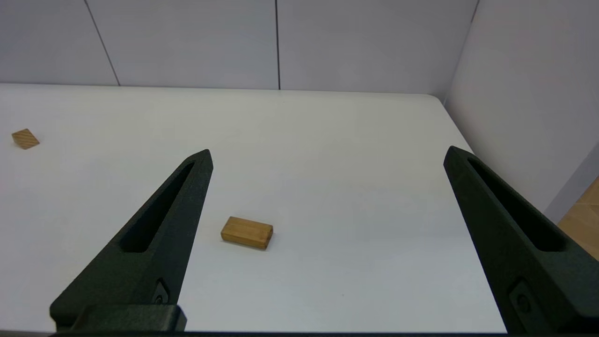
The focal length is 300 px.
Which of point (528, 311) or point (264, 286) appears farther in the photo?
point (264, 286)

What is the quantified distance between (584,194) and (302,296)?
1.152 ft

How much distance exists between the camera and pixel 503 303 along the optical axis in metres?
0.084

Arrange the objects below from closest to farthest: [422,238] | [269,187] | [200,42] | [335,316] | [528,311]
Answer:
[528,311] < [335,316] < [422,238] < [269,187] < [200,42]

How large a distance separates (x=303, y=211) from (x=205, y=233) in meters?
0.122

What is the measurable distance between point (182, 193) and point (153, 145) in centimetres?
46.3

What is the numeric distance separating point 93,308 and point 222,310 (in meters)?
0.254

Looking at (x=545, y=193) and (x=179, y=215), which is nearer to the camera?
(x=179, y=215)

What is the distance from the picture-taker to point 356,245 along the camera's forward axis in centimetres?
34.5

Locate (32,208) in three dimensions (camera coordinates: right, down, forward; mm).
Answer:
(-355, 52, 398)

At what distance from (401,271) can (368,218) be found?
7.7 centimetres

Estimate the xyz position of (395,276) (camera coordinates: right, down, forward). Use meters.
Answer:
(0.099, 0.112, 0.314)

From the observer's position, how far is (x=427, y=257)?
332 millimetres

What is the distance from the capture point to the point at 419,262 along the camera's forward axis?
0.327 meters

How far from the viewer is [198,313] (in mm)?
287

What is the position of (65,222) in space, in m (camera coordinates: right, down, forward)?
(-0.296, 0.067, 0.378)

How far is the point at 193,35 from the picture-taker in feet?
1.957

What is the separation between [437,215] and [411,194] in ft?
0.146

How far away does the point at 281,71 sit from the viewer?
631mm

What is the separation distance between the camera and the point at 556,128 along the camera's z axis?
35.6cm

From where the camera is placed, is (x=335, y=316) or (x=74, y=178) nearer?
(x=335, y=316)

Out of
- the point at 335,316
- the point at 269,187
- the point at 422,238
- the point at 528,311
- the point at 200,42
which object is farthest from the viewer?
the point at 200,42

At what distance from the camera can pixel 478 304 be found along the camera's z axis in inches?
11.42
